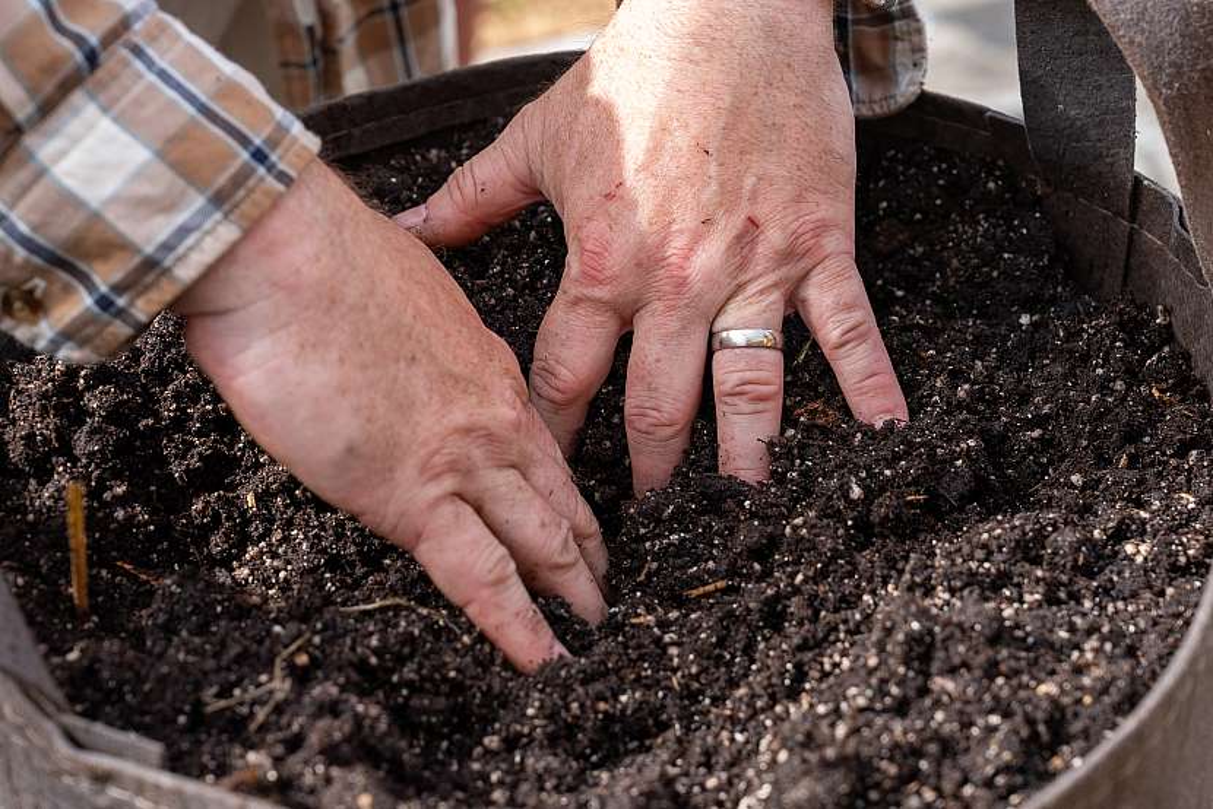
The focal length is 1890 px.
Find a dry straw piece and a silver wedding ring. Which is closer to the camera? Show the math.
Dry straw piece: at (78, 548), depth ≈ 52.8 cm
Silver wedding ring: at (747, 339), depth ≈ 61.8 cm
Compare the depths: 52.8 < 61.8
Answer: dry straw piece
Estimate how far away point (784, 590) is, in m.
0.544
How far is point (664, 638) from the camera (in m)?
0.542
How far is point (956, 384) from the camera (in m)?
0.631
